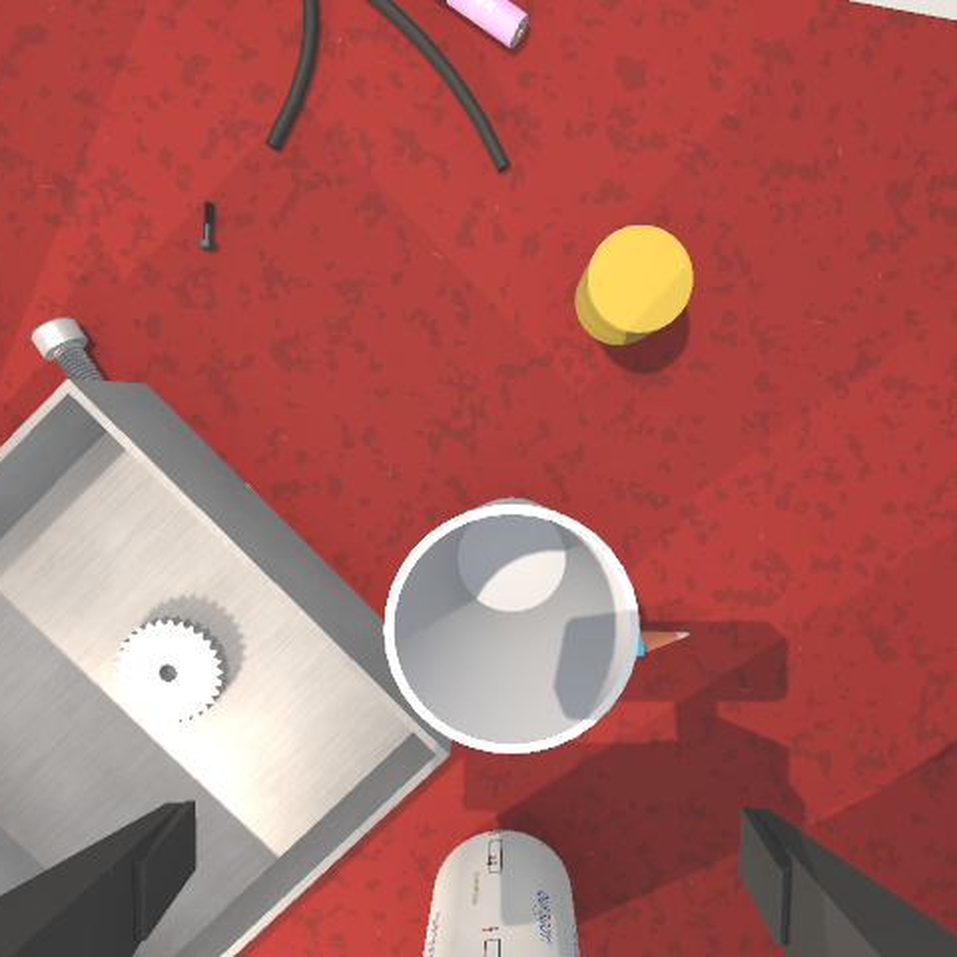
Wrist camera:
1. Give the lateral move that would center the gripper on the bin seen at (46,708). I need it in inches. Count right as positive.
-8.2
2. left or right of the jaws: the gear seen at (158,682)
left
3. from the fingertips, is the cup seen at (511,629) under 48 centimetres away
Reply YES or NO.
YES.
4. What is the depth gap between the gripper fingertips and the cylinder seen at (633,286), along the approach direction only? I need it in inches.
6.6
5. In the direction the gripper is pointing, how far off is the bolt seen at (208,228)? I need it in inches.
8.6
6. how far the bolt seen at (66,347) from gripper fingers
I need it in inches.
11.7
